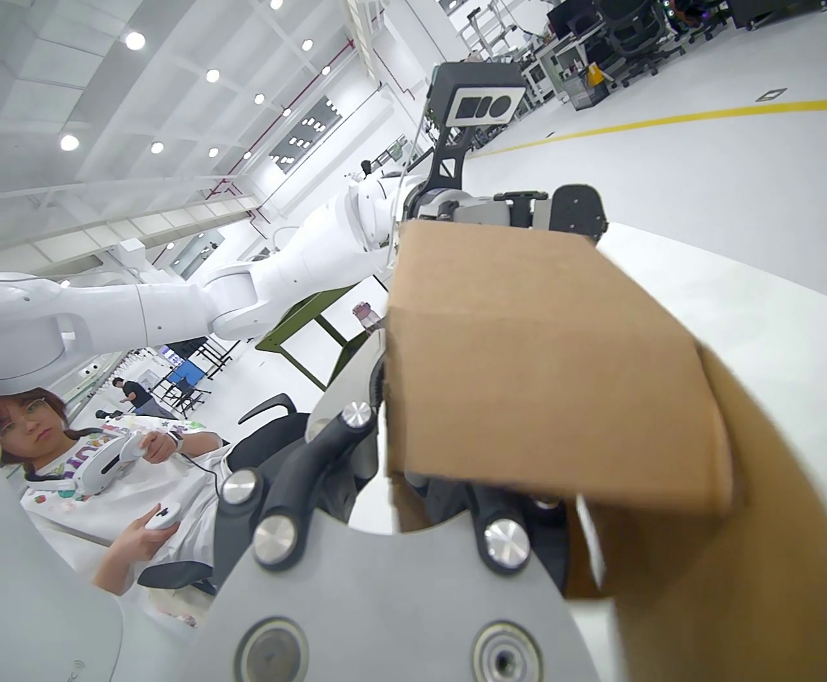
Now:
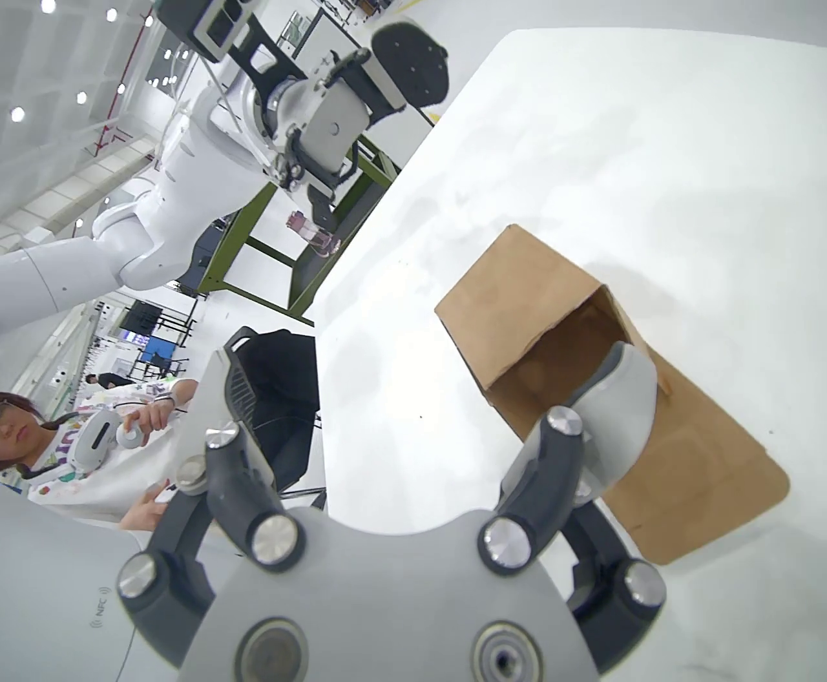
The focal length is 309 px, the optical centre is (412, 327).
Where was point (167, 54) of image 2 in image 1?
[292, 140]
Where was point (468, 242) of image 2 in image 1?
hidden
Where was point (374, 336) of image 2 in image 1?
hidden
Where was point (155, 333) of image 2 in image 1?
[192, 358]
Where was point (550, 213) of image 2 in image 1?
hidden
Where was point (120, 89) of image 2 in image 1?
[246, 155]
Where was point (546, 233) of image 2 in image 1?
hidden
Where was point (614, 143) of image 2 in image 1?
hidden
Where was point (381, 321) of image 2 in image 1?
hidden
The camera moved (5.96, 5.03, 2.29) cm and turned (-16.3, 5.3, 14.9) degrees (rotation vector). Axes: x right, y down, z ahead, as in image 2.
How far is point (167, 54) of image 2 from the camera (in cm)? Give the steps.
Same point in image 1: (292, 140)
Lens distortion: too large to triangulate
Depth ≈ 428.4 cm
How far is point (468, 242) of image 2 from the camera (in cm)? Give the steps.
Same point in image 1: hidden, so can't triangulate
Depth ≈ 35.1 cm
